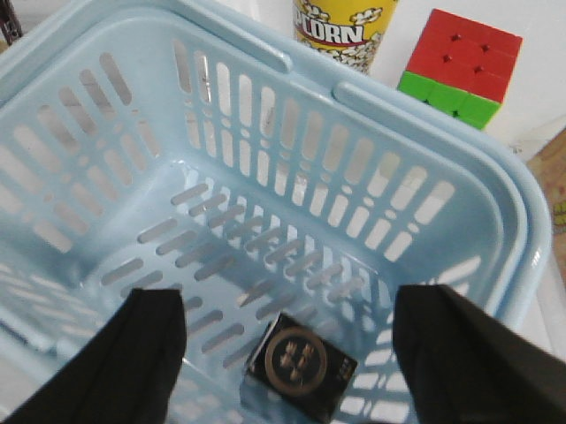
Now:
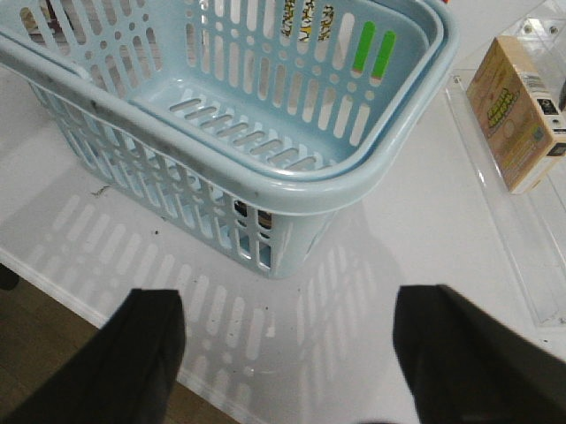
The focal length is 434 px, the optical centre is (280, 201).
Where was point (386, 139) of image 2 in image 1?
out of view
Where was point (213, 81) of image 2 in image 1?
[221, 165]
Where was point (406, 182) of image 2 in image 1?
hidden
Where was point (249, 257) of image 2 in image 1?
out of view
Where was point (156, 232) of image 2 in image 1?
hidden
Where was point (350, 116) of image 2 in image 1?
[387, 236]
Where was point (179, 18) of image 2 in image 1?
[176, 105]
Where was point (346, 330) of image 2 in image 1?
out of view
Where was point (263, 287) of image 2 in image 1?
out of view
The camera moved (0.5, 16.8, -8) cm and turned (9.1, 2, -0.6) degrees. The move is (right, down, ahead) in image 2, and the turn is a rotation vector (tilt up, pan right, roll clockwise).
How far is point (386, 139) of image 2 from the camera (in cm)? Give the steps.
Same point in image 1: out of view, so can't triangulate
Depth ≈ 24.3 cm
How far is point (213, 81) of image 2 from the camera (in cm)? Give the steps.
Same point in image 1: (221, 165)
Lens distortion: small
Without the rotation = (221, 165) rotated by (-9.1, -2, 0.6) degrees = (206, 233)
Shift in y = 233 − 81 = 152 px
Pixels from centre = 233 − 201 = 32 px
Depth = (focal length × move down − pixels from centre × move ahead) / shift = (434 × 16.8 − 32 × (-8)) / 152 = (7291.2 − (-256)) / 152 = 7547.2 / 152 = 49.7 cm
